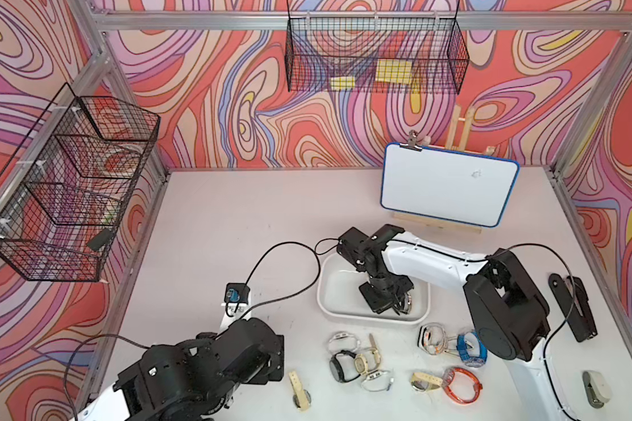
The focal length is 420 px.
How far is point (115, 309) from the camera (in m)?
1.001
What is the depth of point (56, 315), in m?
0.829
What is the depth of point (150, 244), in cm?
107.2
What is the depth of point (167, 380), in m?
0.458
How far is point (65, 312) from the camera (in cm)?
84.8
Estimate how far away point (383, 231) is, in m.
0.755
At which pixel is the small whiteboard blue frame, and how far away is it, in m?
(406, 175), 1.010 m
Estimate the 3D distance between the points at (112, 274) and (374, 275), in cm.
67.6
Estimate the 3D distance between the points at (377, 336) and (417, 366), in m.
0.101
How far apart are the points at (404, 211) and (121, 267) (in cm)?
74.0
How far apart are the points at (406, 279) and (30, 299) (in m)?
0.710
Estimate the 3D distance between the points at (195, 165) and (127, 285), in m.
0.397
